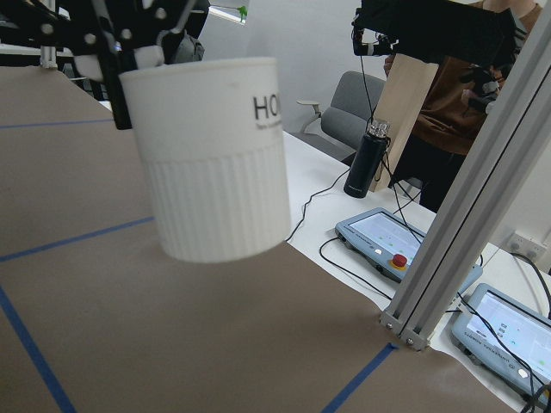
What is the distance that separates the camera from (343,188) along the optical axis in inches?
47.12

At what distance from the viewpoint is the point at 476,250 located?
0.457 metres

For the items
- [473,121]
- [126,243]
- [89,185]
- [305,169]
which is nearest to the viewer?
[126,243]

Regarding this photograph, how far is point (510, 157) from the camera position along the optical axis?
41.1 cm

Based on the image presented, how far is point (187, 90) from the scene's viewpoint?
20.8 cm

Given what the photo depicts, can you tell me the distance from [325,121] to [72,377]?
92.44 inches

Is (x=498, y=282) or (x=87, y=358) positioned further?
(x=498, y=282)

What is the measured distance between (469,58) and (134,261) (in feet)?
2.985

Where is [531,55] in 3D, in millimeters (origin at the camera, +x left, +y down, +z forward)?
(-245, -144, 380)

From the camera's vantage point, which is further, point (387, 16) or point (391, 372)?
point (387, 16)

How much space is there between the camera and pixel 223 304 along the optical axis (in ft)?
1.737

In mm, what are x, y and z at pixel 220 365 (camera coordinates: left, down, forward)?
(63, 180, 448)

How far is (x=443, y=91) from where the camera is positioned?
150.5 centimetres

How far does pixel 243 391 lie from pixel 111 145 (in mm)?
624

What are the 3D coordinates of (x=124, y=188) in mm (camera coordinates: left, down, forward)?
(275, -31, 720)

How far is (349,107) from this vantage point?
2512mm

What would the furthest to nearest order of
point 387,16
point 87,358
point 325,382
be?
point 387,16
point 325,382
point 87,358

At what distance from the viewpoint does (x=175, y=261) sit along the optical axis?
1.907 ft

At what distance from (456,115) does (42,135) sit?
1305 mm

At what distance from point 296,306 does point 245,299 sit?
7.3 centimetres

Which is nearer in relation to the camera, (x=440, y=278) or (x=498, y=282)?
(x=440, y=278)

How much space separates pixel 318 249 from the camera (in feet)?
2.925

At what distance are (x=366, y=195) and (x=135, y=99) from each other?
104.5 cm
